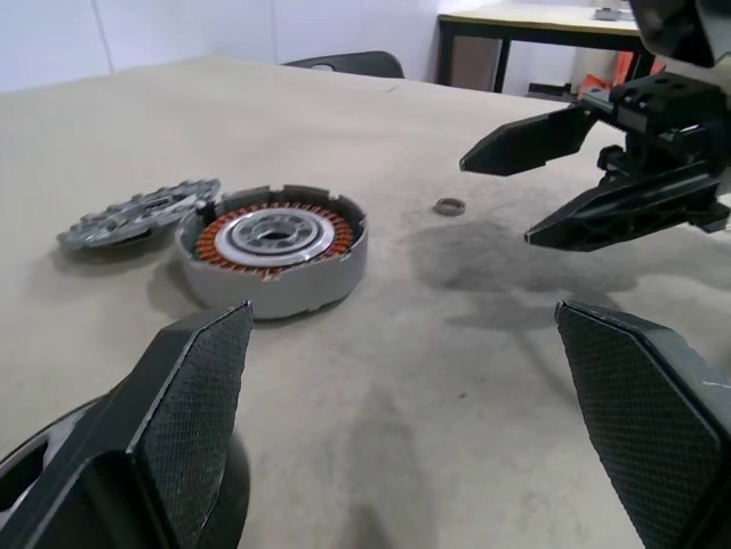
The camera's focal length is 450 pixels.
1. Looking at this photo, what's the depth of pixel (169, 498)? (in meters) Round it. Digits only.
0.06
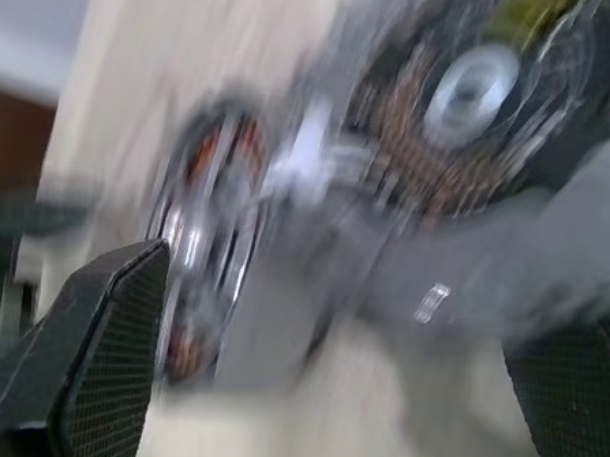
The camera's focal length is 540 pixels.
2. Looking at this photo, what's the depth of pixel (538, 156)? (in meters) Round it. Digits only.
0.08
